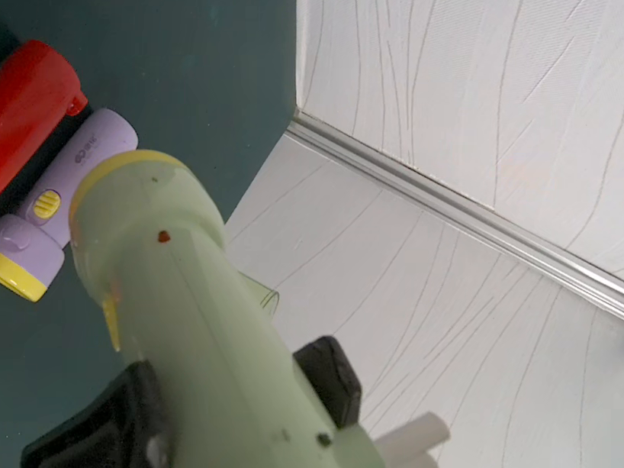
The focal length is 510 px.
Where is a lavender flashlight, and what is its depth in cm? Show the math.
Pixel: (19, 251)
Opposite edges: (1, 282), (114, 112)
Apparent size = √((114 - 1)² + (282 - 112)²) = 204 px
Actual size ≈ 11.8 cm
Distance = focal length · actual size / apparent size = 510 · 11.8 / 204 = 29.5 cm
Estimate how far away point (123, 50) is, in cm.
34.0
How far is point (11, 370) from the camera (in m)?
0.398
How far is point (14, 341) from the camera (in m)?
0.384
